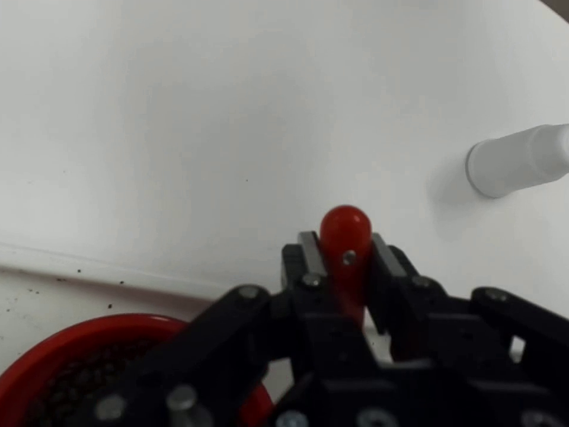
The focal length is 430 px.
What is the distance between the camera and the surface at (84,358)? Roughly is fine. Reply in plain English. -> Its depth is about 25 centimetres.
Measure how far the surface at (45,145) and the surface at (563,77) are from each other. Roughly is fine. Reply in plain English. -> Roughly 40 centimetres in a straight line.
Please estimate how far the surface at (493,366) lies from the surface at (464,314). Roughly is fine. Reply in plain English. -> It's about 2 centimetres.
So is the surface at (45,145) further from the camera than 60 centimetres, would you say? -> No
Estimate how far the surface at (107,256) lies from the surface at (101,327) in the physical scene. Roughly is fine. Reply in plain English. -> Straight line: 6 centimetres.
Would you say the surface at (101,327) lies more than 40 centimetres from where the camera is? -> No
